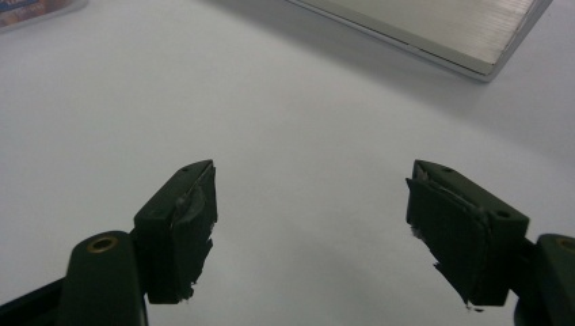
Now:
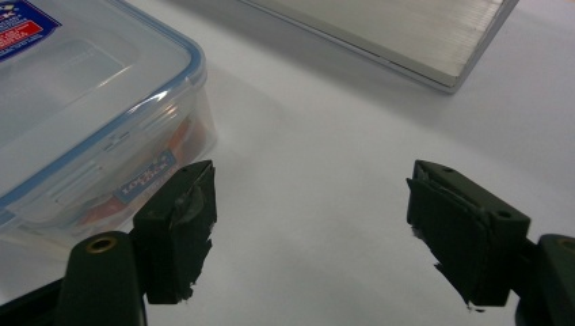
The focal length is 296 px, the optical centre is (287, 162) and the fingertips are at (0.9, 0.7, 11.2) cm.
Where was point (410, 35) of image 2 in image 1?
[441, 21]
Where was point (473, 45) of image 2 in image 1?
[512, 29]
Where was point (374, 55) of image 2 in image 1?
[403, 42]
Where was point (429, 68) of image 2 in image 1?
[462, 55]
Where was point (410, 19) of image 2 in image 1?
[441, 4]
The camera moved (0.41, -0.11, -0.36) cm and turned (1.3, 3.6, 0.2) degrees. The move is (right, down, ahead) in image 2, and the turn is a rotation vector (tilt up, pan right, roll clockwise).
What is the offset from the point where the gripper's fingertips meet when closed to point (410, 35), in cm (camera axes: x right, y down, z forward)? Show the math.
Same point in image 1: (441, 21)
Lens distortion: small
Without the rotation = (441, 21) rotated by (-1.3, -3.6, -0.2) degrees = (416, 33)
Shift in x = 416 - 410 = 6 px, too small to triangulate
Estimated depth: about 24.1 cm
Right of the camera = (x - centre x) * depth / focal length = (410 - 287) * 24.1 / 296 = 10.0 cm
Down from the camera = (y - centre y) * depth / focal length = (35 - 162) * 24.1 / 296 = -10.3 cm
From the fingertips = (right, down, depth) - fingertips = (10.0, -10.3, 24.1) - (0.9, 0.7, 11.2) = (9.1, -11.0, 12.9) cm
Between the fingers? no
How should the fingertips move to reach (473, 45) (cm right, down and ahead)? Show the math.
Same point in image 1: (512, 29)
Lens distortion: small
Without the rotation = (512, 29) rotated by (-1.3, -3.6, -0.2) degrees = (482, 42)
Shift in x = 482 - 473 = 9 px, too small to triangulate
Estimated depth: about 23.2 cm
Right of the camera: about 14.8 cm
Down from the camera: about -9.3 cm
From the fingertips = (right, down, depth) - fingertips = (14.8, -9.3, 23.2) - (0.9, 0.7, 11.2) = (13.9, -10.0, 12.0) cm
Between the fingers? no
